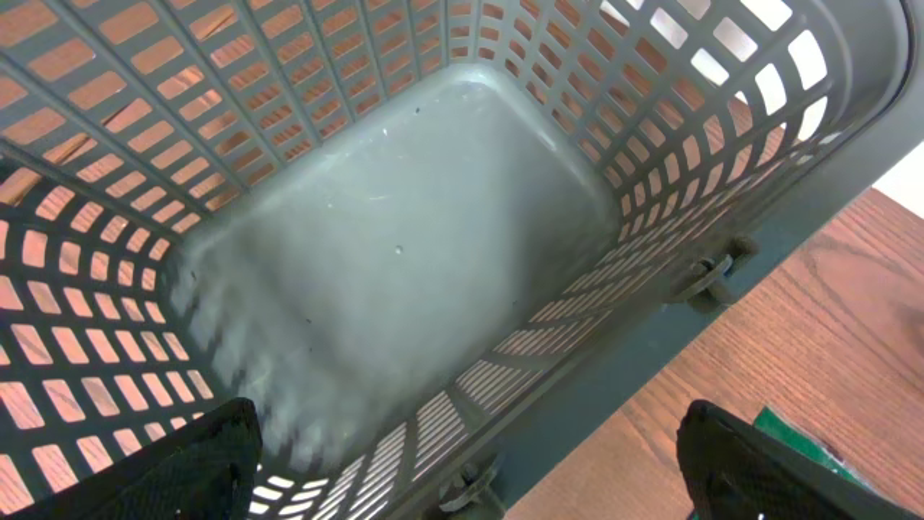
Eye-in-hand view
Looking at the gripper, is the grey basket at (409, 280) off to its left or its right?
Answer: left
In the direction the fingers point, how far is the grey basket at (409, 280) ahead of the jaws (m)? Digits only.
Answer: 0.28
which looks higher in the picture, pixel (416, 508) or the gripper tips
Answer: the gripper tips
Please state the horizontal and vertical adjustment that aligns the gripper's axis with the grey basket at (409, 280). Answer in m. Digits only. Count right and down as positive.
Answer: (-0.05, 0.12)
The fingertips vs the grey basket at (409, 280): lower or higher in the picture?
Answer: lower
